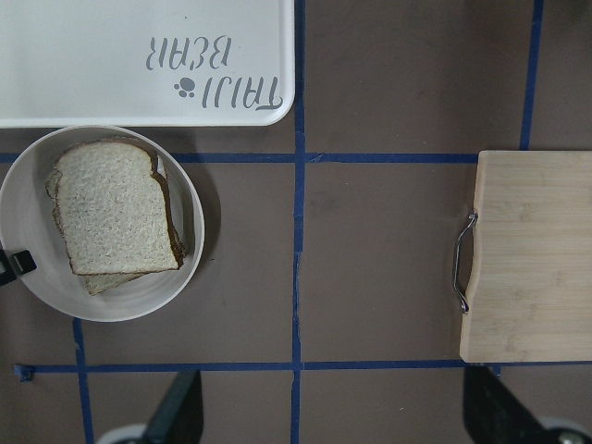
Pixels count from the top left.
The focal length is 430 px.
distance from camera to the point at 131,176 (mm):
420
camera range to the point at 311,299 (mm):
483
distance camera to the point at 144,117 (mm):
433
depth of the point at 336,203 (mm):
461
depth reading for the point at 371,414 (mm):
517
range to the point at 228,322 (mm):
486
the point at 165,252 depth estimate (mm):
435
